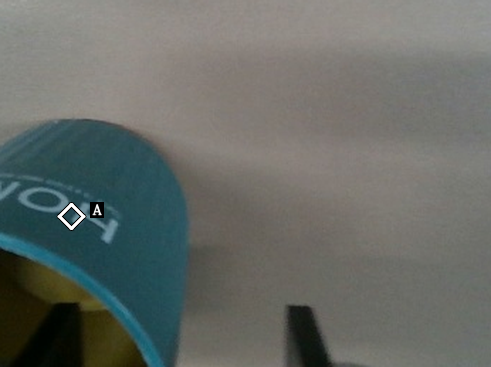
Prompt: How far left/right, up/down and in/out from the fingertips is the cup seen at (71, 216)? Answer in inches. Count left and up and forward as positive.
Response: +0.9, +1.8, -1.5

